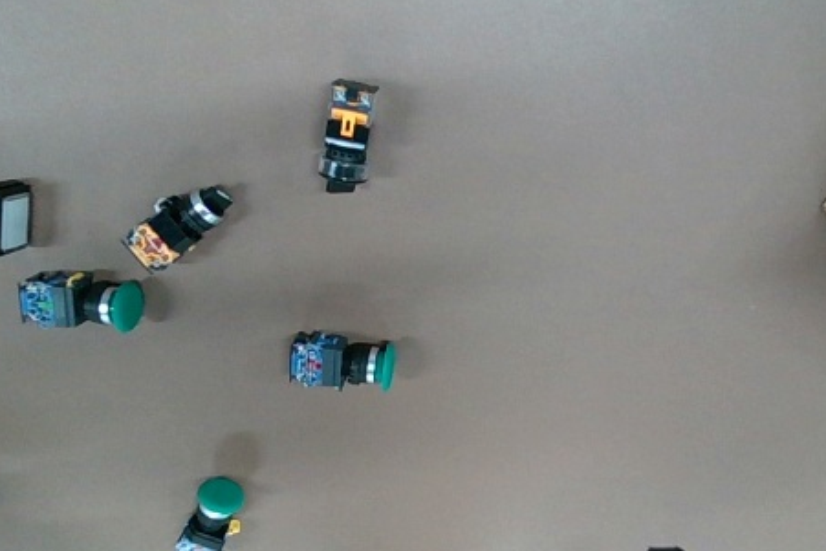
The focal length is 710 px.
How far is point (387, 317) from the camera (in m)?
0.561
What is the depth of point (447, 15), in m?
0.483
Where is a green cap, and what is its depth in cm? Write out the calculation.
Pixel: (218, 496)
Edge pixels: (198, 496), (244, 496)
Apparent size = 244 - 198 = 46 px
True size ≈ 3.6 cm
Depth = focal length * true size / apparent size = 710 * 3.6 / 46 = 55.6 cm
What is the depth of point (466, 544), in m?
0.644
